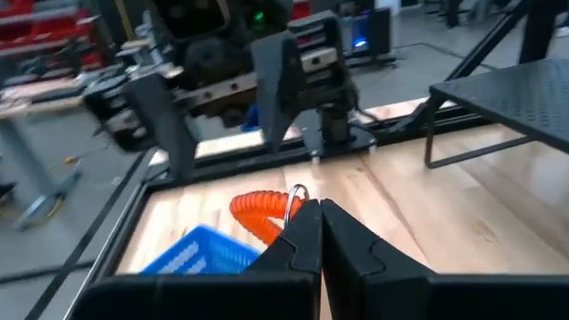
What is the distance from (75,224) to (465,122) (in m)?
2.31

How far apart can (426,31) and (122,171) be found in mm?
4781

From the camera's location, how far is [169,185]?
1.869 feet

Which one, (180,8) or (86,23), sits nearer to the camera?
(180,8)

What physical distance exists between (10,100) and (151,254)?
2.01 meters

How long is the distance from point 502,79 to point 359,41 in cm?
358.4

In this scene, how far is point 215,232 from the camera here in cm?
35.7

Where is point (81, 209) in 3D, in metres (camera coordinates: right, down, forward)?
(-1.433, 0.352, 2.186)

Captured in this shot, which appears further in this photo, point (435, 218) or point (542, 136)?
point (435, 218)

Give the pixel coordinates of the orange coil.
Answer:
(259, 214)

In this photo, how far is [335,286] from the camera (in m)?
0.08

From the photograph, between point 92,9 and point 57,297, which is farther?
point 92,9

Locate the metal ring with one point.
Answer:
(299, 200)

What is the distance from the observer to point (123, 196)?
7.351ft

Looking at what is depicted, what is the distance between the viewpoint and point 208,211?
0.49m

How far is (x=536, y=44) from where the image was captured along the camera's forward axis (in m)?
0.51

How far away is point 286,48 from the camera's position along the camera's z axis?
0.20m

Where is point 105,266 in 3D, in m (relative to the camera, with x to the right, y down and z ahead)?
(-0.235, 0.140, 0.405)

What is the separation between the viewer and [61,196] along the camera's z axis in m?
2.38
